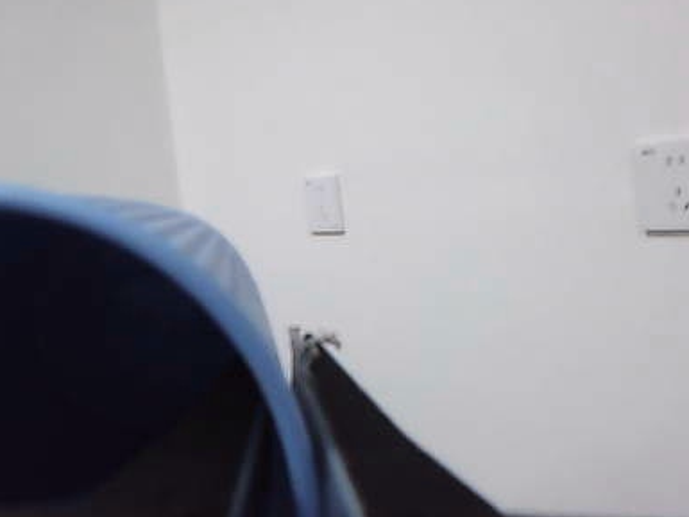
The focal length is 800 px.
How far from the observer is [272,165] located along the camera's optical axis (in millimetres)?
1195

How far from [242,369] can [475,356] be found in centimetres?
90.7

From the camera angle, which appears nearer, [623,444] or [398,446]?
[398,446]

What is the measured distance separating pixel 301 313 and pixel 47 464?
1039mm

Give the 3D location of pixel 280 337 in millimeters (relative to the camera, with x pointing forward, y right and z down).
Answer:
(1250, -100, 121)

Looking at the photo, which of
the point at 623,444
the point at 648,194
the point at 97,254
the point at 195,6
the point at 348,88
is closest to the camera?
the point at 97,254

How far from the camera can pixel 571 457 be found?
0.925 meters

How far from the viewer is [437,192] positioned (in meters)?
0.993

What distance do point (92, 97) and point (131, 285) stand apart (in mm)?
1141

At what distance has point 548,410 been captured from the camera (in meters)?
0.936

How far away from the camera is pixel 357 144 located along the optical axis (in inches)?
42.08

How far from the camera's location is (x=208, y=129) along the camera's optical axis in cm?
128.2

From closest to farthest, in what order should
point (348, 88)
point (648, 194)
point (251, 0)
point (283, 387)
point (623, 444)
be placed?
point (283, 387) → point (648, 194) → point (623, 444) → point (348, 88) → point (251, 0)

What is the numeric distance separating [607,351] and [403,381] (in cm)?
30.6

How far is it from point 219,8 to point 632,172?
688 millimetres

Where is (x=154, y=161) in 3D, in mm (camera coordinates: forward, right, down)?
(1327, -318, -162)

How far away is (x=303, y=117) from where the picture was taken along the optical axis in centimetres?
113.0

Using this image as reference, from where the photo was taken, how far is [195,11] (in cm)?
125.0

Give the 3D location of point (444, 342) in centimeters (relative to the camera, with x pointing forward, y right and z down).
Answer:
(102.9, 12.4, 10.4)

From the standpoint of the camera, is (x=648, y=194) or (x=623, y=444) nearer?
(x=648, y=194)

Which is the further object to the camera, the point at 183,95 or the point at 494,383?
the point at 183,95

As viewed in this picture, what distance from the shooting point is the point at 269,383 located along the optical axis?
96 mm

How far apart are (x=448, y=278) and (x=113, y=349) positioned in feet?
2.706
